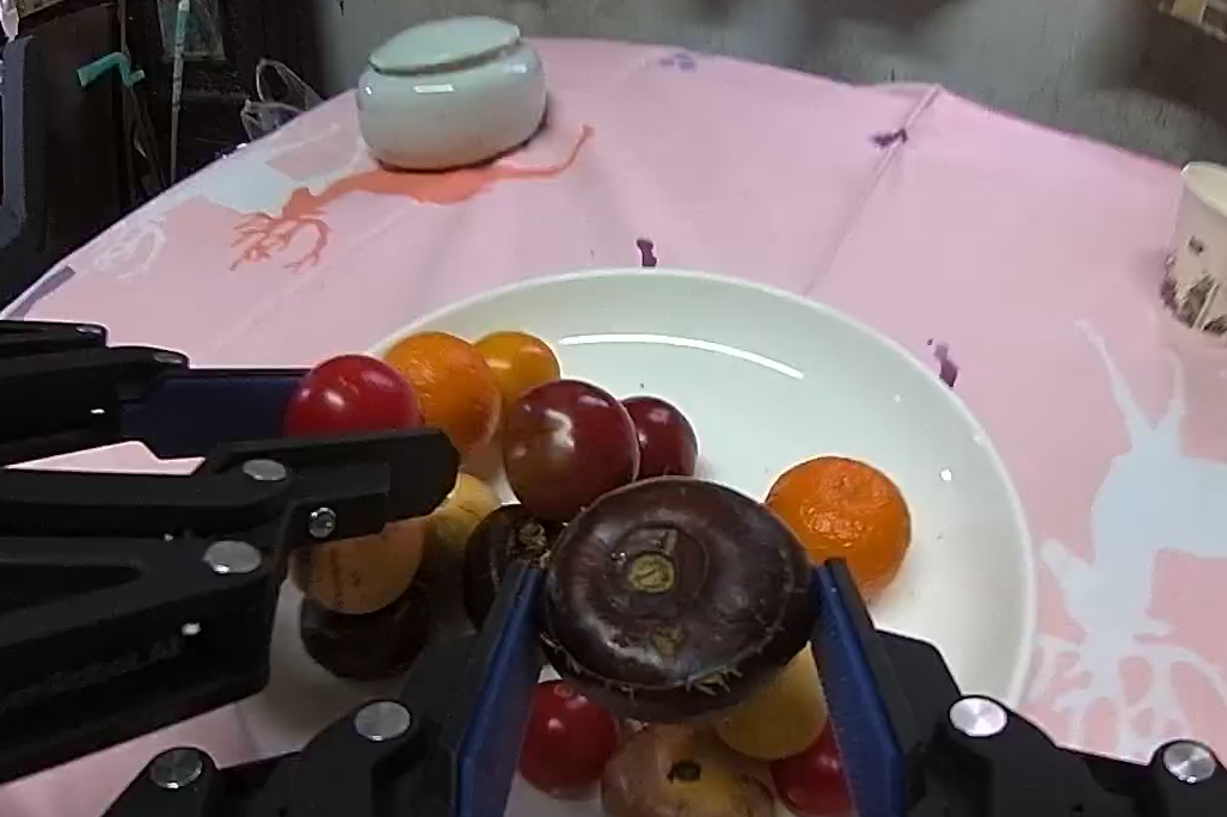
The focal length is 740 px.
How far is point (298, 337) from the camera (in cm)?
32.9
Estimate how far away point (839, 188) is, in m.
0.431
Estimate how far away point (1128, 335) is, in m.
0.331
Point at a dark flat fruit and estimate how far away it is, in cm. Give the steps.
Pixel: (679, 595)
Edges: (575, 689), (767, 509)
Size in pixels = √((767 - 575)² + (689 - 509)²) = 263 px
Real size ≈ 4.2 cm
Depth = focal length × real size / size in pixels = 740 × 4.2 / 263 = 11.8 cm
